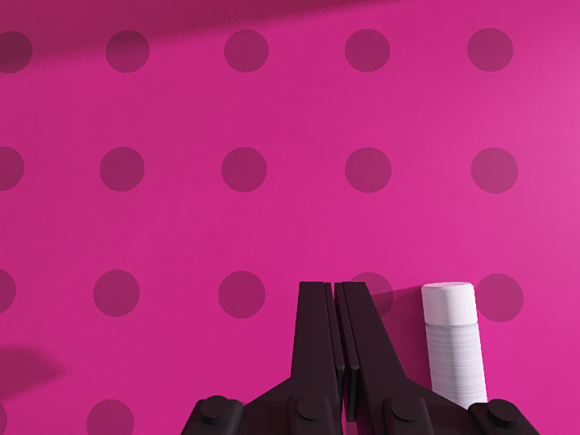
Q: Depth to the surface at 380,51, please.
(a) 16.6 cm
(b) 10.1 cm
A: a
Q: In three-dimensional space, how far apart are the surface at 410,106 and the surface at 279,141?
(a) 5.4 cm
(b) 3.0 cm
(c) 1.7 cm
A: a
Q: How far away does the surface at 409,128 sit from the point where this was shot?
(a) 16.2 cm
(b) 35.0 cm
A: a
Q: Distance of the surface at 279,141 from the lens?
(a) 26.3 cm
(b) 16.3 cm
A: b
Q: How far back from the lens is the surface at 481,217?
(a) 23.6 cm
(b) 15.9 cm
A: b
